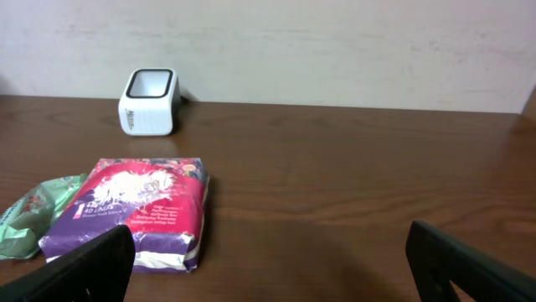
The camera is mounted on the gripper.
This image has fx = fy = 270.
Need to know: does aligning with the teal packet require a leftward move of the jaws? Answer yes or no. Yes
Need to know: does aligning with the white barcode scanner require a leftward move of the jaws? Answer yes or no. Yes
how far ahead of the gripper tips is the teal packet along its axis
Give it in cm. Around 12.8 centimetres
